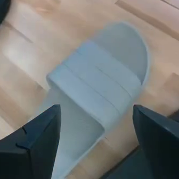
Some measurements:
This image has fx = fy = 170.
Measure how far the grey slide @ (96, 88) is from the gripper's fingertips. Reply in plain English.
Straight-line range from the fingertips to the grey slide @ (96, 88): 90 millimeters.

